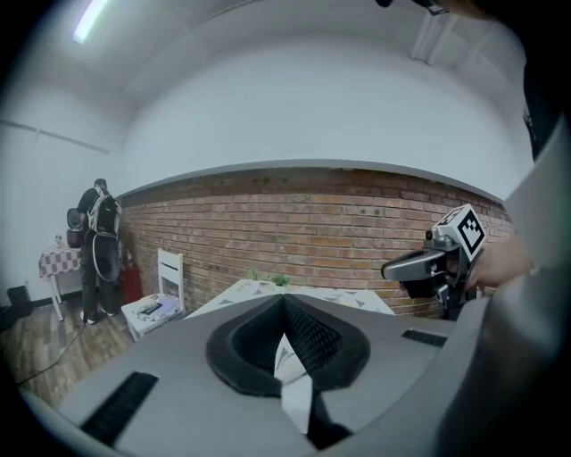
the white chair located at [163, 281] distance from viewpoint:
90.9cm
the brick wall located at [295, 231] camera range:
75.4cm
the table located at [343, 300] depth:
57.2cm
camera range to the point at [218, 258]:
85.1cm
